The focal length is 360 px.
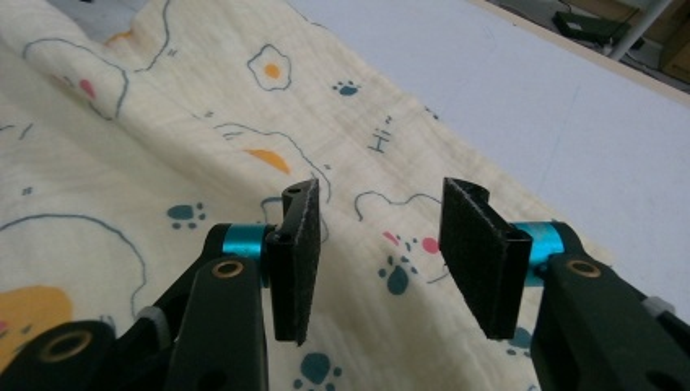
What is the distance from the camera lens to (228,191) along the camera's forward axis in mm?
149

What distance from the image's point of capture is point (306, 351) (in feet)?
0.428

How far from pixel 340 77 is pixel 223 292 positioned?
189 millimetres

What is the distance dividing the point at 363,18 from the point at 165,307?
0.270m

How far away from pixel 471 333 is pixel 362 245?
0.174ft

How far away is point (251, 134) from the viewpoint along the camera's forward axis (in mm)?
186

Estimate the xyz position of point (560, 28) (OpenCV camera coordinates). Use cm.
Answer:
(110.3, -85.0, 179.3)

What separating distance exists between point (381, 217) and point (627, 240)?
5.39 inches

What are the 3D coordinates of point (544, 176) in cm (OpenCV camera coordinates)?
(11.7, -1.1, 20.6)

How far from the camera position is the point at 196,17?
20.9 cm

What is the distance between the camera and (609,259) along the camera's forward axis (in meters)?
0.179

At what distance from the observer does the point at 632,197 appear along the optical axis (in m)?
0.209

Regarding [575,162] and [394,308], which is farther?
[575,162]

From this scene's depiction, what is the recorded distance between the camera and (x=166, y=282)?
13.6 centimetres

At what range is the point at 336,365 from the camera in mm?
122

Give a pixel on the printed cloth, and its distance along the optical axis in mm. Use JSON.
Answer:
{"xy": [163, 147], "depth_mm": 155}

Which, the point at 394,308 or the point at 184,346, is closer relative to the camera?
the point at 184,346

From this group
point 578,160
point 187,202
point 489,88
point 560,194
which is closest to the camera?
point 187,202
